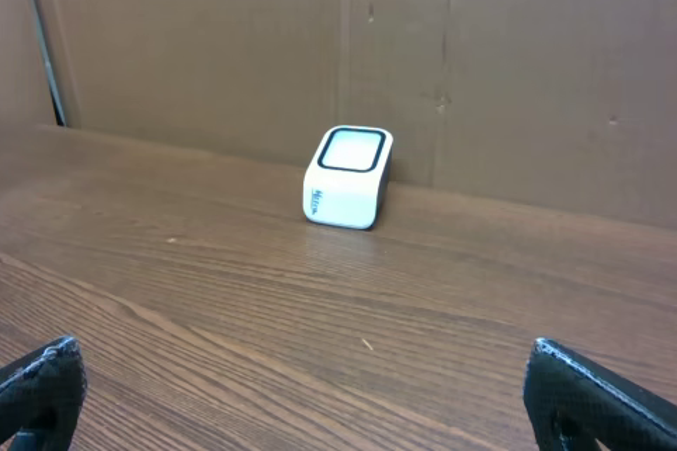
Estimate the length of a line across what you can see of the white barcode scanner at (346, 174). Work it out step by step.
Physical size ~ 9.4 cm
Edges: (307, 168), (386, 182)
Apparent size = sqrt((386 - 307)**2 + (182 - 168)**2) = 80 px
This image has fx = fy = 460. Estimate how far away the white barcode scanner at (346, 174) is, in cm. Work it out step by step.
Distance = focal length * physical size / apparent size = 460 * 9.4 / 80 = 54.0 cm
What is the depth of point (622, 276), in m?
0.437
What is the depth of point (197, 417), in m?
0.306
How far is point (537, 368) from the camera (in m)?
0.090
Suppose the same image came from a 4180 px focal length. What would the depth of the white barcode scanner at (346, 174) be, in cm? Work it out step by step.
Distance = focal length * physical size / apparent size = 4180 * 9.4 / 80 = 491.1 cm
